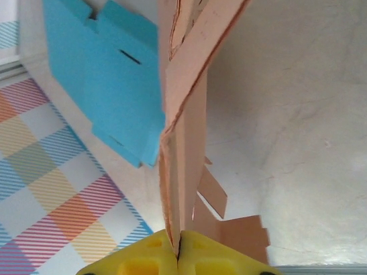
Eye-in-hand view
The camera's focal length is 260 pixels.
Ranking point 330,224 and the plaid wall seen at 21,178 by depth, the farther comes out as the plaid wall seen at 21,178.
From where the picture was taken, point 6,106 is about 67 centimeters away.
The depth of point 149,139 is 45 centimeters.
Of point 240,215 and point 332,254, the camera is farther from point 240,215.
